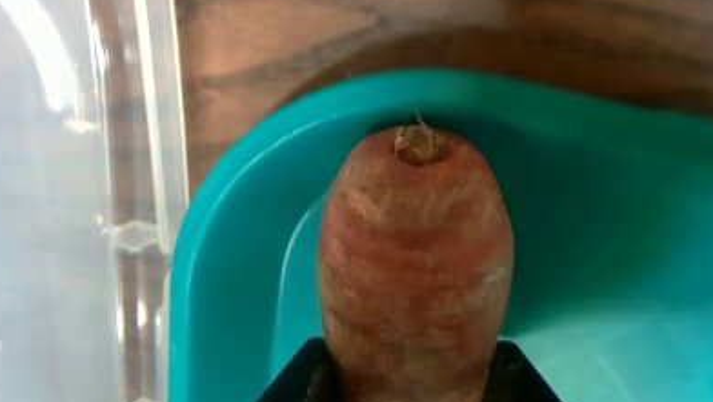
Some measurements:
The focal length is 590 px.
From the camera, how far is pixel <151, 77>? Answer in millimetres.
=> 105 millimetres.
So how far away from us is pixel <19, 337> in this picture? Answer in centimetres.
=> 14.6 centimetres.
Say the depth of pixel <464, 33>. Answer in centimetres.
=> 8.8 centimetres.
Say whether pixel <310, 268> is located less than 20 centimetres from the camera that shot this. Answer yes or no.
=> Yes.
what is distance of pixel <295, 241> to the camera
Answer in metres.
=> 0.105 metres.
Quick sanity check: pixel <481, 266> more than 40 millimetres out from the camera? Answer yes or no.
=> Yes.
